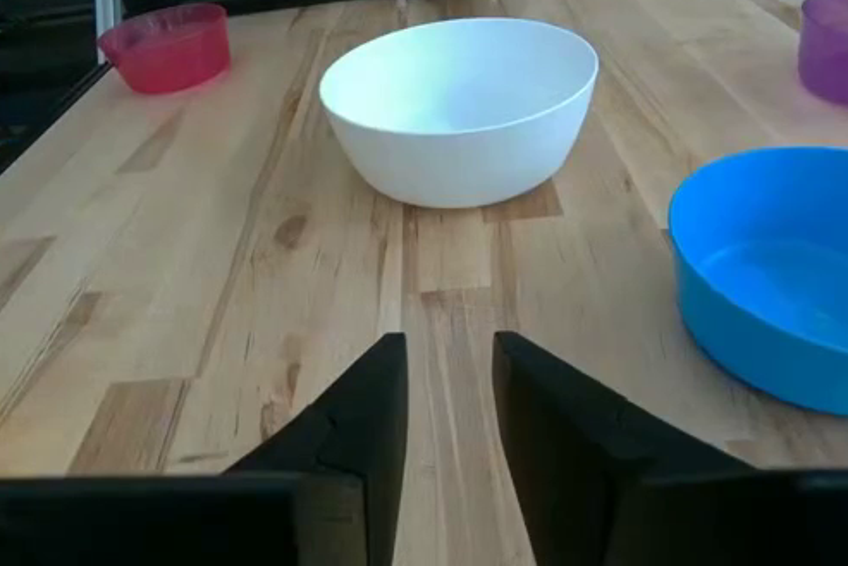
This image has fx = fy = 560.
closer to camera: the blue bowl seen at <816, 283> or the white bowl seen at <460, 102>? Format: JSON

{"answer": "blue bowl"}

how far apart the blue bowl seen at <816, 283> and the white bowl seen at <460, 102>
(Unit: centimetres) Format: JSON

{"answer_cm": 24.1}

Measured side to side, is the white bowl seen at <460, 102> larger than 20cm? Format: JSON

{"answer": false}

